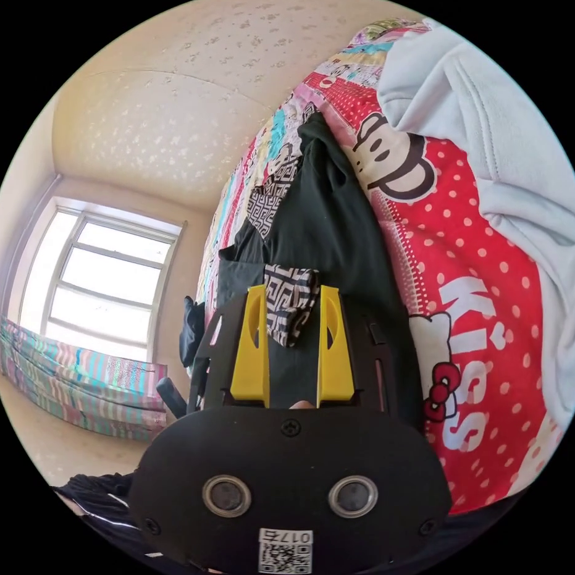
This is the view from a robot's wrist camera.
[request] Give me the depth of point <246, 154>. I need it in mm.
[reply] Approx. 1112 millimetres
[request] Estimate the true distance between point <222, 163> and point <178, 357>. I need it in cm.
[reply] Approx. 180.3 centimetres
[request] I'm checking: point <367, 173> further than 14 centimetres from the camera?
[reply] Yes
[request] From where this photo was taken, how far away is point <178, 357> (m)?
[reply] Approx. 1.295 metres
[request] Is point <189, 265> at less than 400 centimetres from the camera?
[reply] Yes
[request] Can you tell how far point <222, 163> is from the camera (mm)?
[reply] Approx. 1302 millimetres
